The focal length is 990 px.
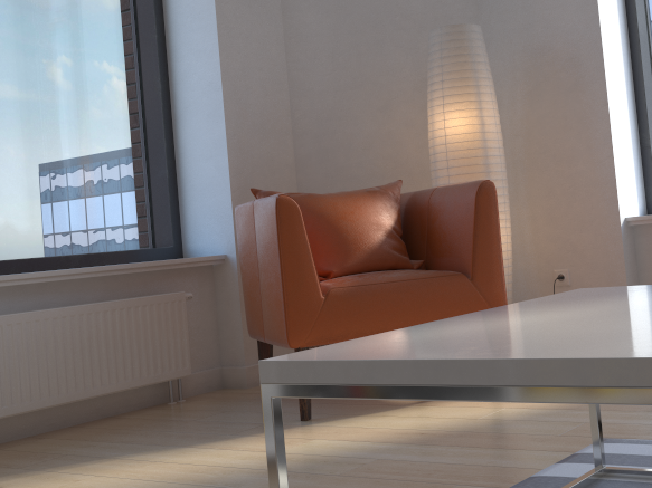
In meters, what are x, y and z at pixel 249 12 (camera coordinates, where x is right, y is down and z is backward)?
(-0.36, -1.09, -4.67)

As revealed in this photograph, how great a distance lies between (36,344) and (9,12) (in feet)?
4.74

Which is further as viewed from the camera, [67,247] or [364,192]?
[67,247]

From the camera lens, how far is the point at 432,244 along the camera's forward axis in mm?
3989

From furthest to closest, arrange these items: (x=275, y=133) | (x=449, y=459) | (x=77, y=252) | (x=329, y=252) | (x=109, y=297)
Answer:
1. (x=275, y=133)
2. (x=77, y=252)
3. (x=109, y=297)
4. (x=329, y=252)
5. (x=449, y=459)

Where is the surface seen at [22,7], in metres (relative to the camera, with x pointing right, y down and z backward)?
(-1.28, -1.01, -4.28)

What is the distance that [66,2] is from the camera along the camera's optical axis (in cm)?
446

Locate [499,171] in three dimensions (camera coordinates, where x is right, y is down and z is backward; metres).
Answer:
(0.78, -0.33, -4.43)

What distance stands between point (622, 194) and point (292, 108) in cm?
164

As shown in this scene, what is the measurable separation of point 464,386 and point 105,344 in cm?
293

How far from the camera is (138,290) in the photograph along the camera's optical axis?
426 cm

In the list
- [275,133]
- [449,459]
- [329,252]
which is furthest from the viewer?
[275,133]

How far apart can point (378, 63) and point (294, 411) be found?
1943 mm

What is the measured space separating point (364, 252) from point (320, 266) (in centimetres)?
17

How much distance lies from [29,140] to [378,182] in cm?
162

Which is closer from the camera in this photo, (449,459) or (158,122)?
(449,459)

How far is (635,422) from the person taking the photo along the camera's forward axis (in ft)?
9.42

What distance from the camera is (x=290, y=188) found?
4805mm

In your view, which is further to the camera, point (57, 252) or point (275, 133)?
point (275, 133)

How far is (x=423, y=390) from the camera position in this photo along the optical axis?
1.28m

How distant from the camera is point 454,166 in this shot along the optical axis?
440 cm

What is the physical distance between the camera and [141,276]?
4.27 m

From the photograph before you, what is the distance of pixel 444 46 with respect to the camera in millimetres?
4444
